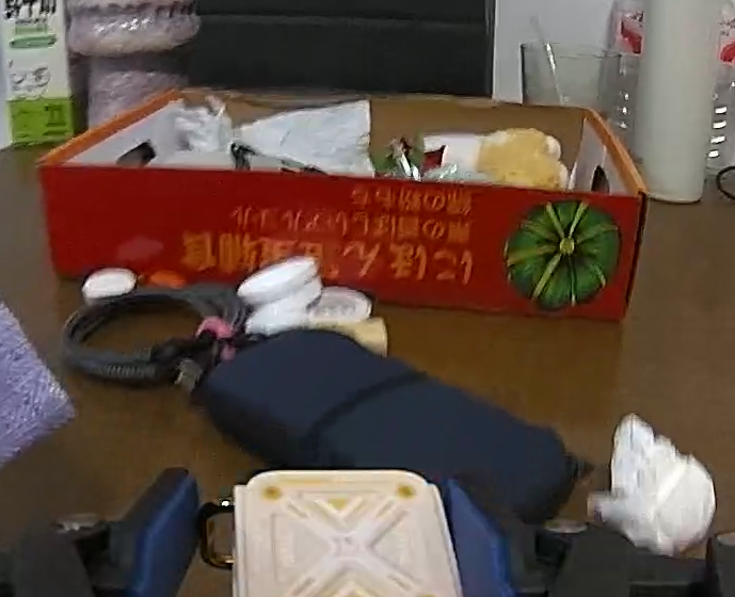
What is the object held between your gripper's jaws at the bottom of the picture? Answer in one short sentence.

It is a small cream-coloured square case with rounded corners and a raised X-shaped pattern.

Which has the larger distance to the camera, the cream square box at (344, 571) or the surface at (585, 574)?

the cream square box at (344, 571)

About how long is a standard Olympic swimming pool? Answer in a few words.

About 50 metres.

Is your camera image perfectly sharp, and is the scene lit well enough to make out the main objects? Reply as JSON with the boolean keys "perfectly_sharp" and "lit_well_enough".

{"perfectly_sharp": false, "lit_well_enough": true}

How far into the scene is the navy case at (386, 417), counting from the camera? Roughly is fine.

0.27 m

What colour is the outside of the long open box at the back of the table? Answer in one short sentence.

The outside of the box is mostly red.

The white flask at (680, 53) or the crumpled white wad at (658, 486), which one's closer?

the crumpled white wad

